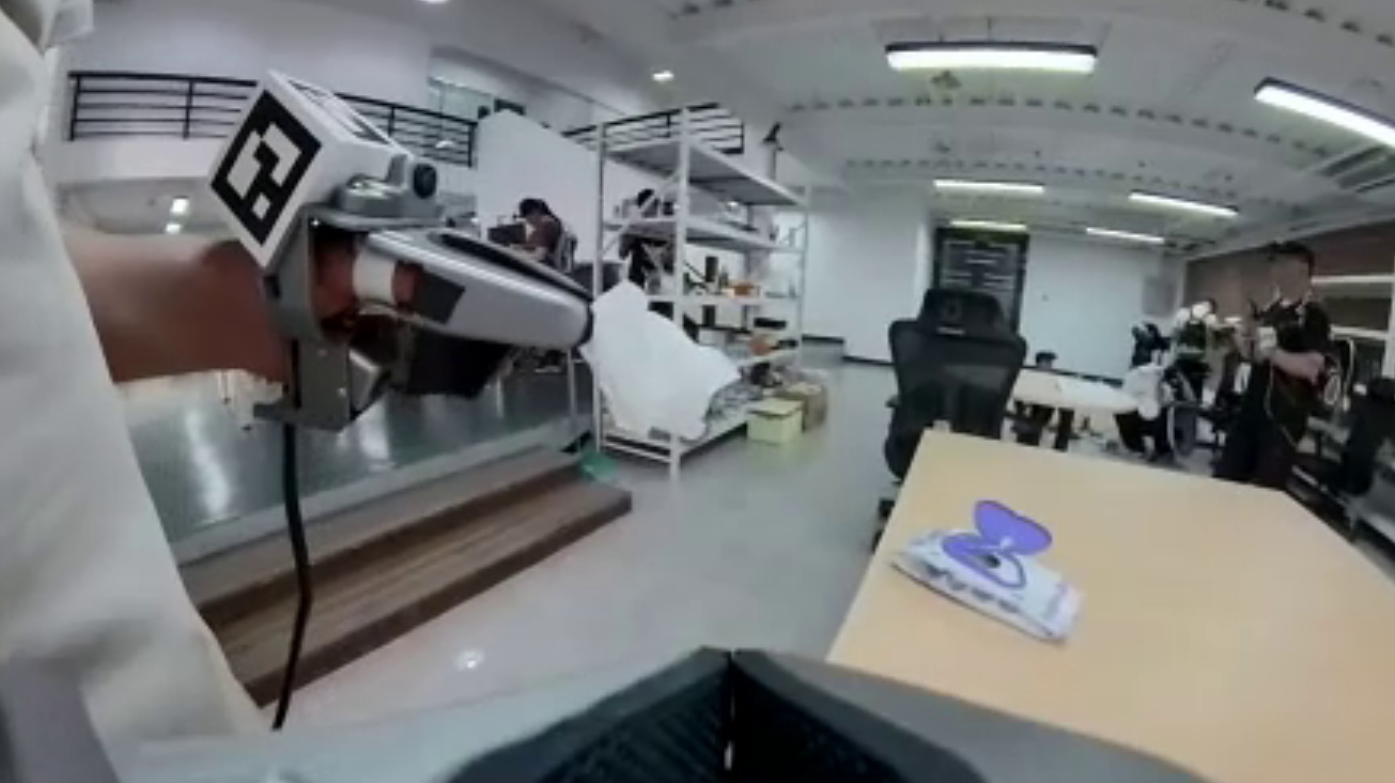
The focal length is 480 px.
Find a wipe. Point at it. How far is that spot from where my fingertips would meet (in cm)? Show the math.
Where the fingertips would meet: pixel (704, 637), depth: about 10.7 cm
Wipe: pixel (659, 367), depth: about 20.5 cm
Forward = object depth - fingertip depth = 20.5 - 10.7 = 9.8 cm
Right of the fingertips: about -2.5 cm
Down from the fingertips: about -7.1 cm
Total distance = sqrt(forward^2 + right^2 + down^2) = sqrt(9.8^2 + (-2.5)^2 + (-7.1)^2) = 12.4 cm
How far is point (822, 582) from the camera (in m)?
1.912
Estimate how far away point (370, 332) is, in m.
0.206
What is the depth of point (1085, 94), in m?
3.010
